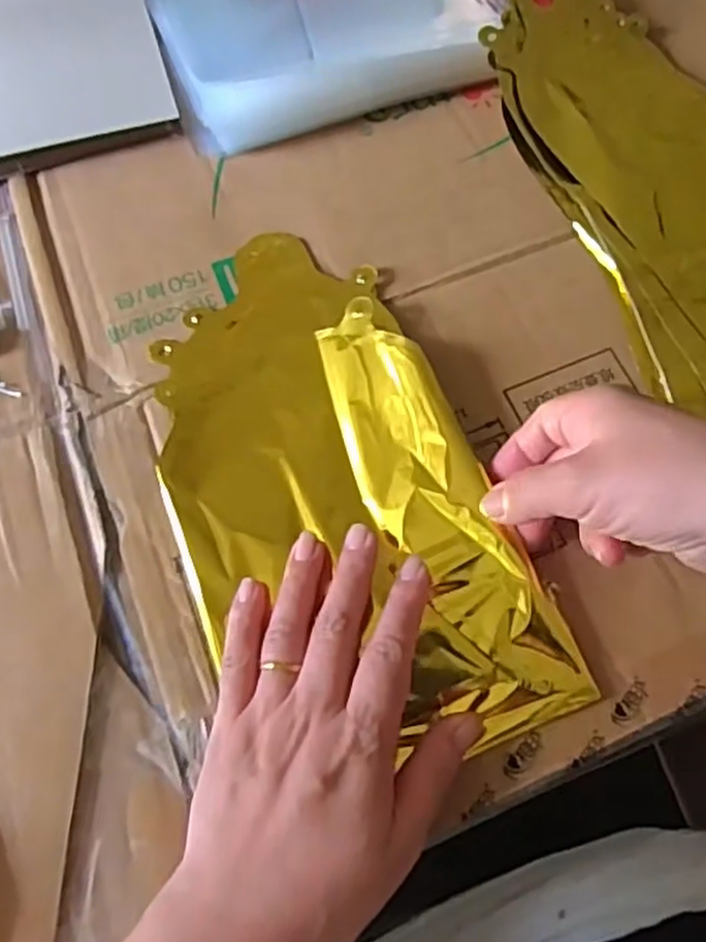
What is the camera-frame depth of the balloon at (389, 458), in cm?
37.0
